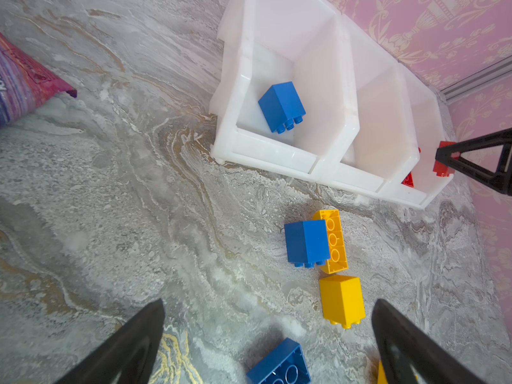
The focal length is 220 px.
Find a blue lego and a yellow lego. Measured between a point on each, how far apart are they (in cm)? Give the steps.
Blue lego: at (280, 103), depth ≈ 22.8 cm
Yellow lego: at (339, 288), depth ≈ 22.3 cm
Gap in the image plane ≈ 19.2 cm
Depth gap = 22.8 - 22.3 = 0.5 cm
Total distance = sqrt(gap in the image plane^2 + depth gap^2) = sqrt(19.2^2 + 0.5^2) = 19.2 cm
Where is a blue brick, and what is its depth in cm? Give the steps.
Position in the image: (305, 234)
Edges: (286, 246), (327, 242)
Size in the image = sqrt((327 - 286)^2 + (246 - 242)^2) = 41 px
Actual size ≈ 4.3 cm
Depth = focal length * actual size / size in the image = 220 * 4.3 / 41 = 23.1 cm
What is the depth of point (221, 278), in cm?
19.1
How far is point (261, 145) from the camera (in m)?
0.192
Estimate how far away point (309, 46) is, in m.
0.273
